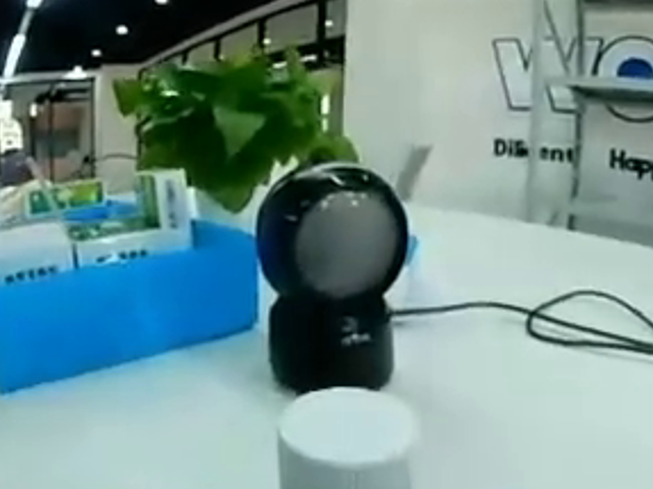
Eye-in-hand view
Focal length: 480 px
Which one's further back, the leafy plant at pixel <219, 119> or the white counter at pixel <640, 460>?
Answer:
the leafy plant
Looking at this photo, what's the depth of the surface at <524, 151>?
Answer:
258.2 centimetres
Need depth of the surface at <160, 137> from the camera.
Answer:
59.6 centimetres
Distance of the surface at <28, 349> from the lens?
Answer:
27.3 centimetres
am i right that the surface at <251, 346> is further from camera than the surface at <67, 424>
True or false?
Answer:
true
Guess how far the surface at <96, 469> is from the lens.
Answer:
20.3 centimetres
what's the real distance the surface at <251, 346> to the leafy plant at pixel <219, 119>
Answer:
32.8 centimetres
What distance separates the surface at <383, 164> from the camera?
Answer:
313.0 centimetres
